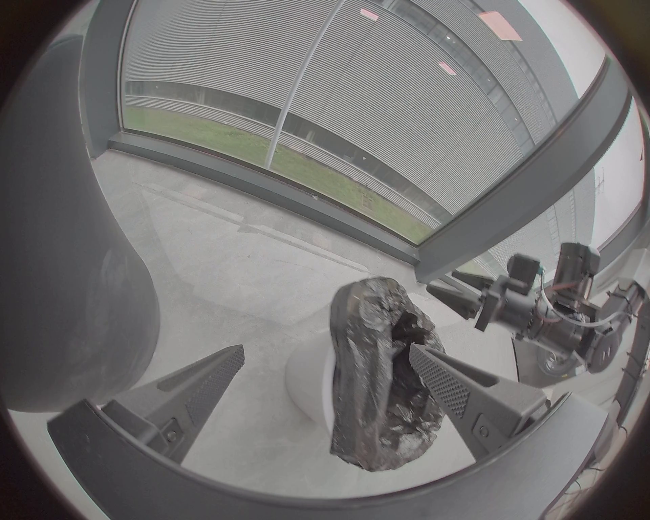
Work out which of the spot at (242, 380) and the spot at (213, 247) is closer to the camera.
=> The spot at (242, 380).
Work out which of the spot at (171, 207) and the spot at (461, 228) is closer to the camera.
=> The spot at (171, 207).
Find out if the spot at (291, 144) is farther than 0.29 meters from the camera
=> Yes.
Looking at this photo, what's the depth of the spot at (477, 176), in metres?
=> 0.425 meters.
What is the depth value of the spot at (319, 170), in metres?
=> 0.501 meters.
